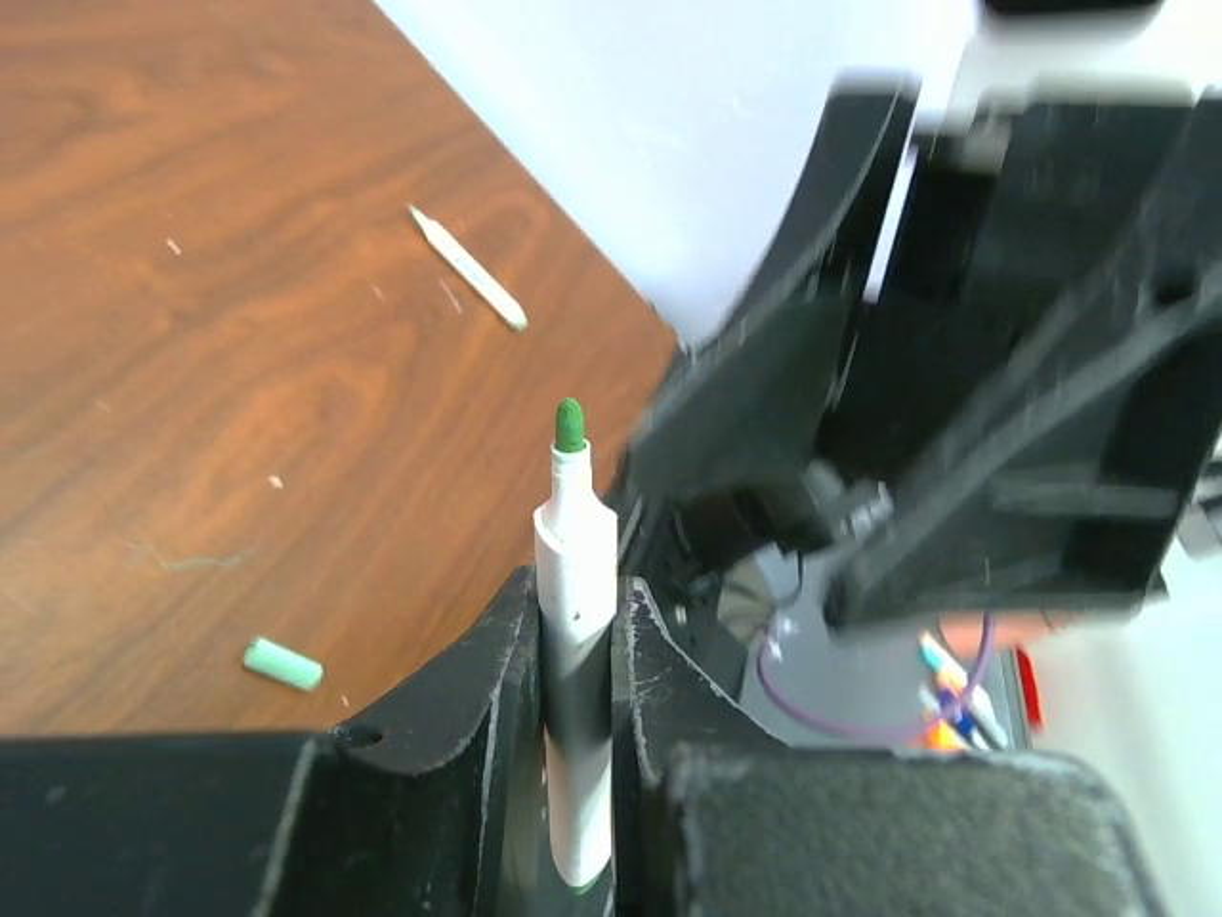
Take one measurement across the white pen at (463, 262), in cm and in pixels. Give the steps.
Physical span ≈ 11.8 cm
Edges: (409, 208), (526, 326)
Span in the image = √((526 − 409)² + (326 − 208)²) = 166 px
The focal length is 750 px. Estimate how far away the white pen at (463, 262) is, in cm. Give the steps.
Distance from the camera = focal length × physical span ÷ span in the image = 750 × 11.8 ÷ 166 = 53.3 cm
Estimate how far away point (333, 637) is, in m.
0.346
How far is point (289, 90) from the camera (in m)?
0.509
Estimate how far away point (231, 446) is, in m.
0.355
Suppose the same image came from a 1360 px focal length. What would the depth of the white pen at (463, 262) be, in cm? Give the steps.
Distance from the camera = focal length × physical span ÷ span in the image = 1360 × 11.8 ÷ 166 = 96.7 cm
